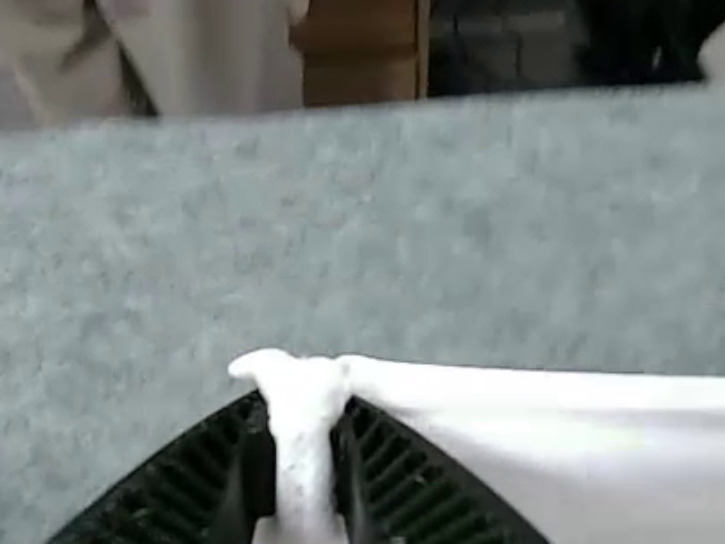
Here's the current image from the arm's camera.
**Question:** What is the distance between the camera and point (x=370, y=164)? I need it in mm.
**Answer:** 336 millimetres.

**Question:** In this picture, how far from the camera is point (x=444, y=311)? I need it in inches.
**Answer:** 11.6 inches.

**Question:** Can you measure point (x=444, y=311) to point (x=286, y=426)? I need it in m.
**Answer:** 0.175 metres.

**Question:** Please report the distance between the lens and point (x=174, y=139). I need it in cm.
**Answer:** 35.7 centimetres.

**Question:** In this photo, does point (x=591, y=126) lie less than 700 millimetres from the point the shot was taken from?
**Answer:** Yes.

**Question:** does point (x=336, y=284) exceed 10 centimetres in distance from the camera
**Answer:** Yes.

